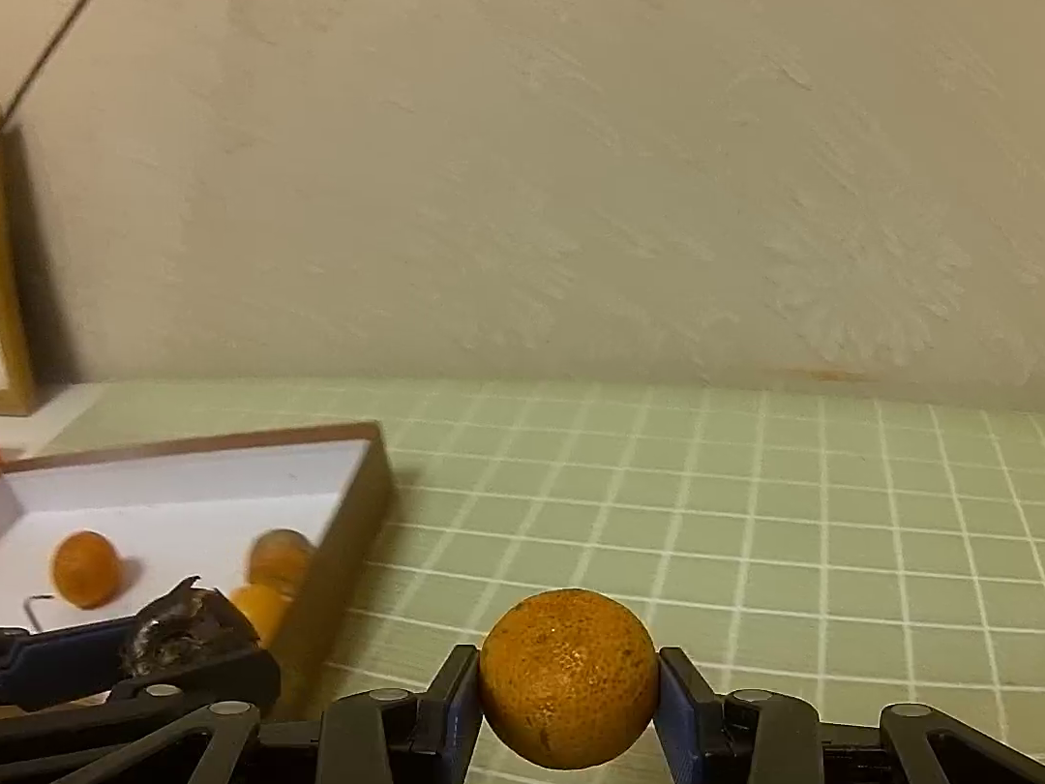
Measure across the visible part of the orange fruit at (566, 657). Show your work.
Physical size ≈ 3.4 cm
Edge pixels: (561, 589), (576, 768)
Apparent size = √((576 - 561)² + (768 - 589)²) = 180 px
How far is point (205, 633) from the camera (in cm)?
16.9
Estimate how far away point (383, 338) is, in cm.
56.1
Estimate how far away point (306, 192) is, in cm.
50.6
